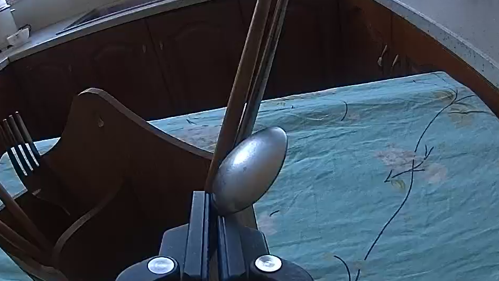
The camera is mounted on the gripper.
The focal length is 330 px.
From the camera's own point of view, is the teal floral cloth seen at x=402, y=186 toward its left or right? right
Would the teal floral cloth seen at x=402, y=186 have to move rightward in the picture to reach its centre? no
